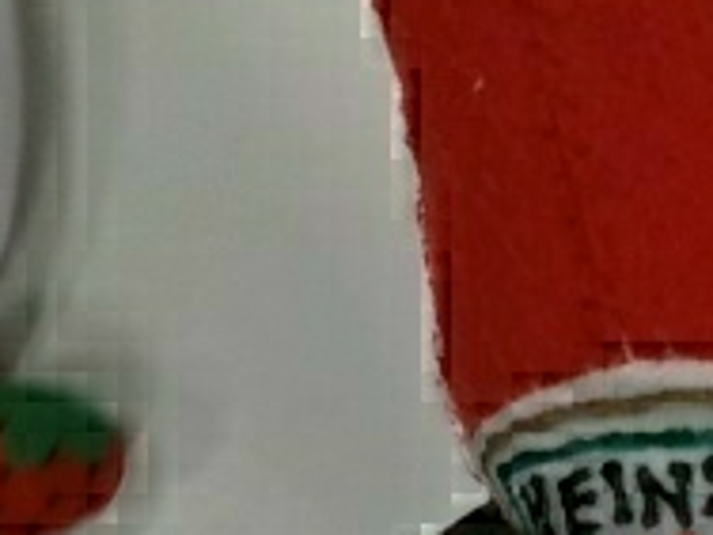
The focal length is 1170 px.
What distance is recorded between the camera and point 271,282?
307 millimetres

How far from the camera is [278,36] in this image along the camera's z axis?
31.7cm

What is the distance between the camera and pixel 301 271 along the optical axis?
0.306 metres

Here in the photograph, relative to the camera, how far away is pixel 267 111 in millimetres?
314

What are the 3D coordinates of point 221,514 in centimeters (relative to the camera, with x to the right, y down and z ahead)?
(-3.4, 6.2, 30.0)

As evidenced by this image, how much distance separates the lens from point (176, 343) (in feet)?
1.020

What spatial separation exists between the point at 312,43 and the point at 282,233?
0.166 feet

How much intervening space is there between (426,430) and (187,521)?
2.56 inches

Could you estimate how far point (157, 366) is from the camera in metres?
0.311

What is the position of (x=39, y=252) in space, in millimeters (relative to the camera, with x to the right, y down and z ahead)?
(-83, -4, 324)

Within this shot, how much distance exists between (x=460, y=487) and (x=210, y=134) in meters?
0.113

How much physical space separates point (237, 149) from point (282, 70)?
0.024m

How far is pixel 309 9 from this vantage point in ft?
1.037

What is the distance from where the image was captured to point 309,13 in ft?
1.036

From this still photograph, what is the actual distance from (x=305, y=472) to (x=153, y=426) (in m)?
0.042

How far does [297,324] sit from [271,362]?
0.012m

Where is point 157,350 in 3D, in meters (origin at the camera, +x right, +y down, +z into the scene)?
(-0.051, 0.022, 0.312)

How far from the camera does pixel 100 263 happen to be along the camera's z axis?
0.319 meters
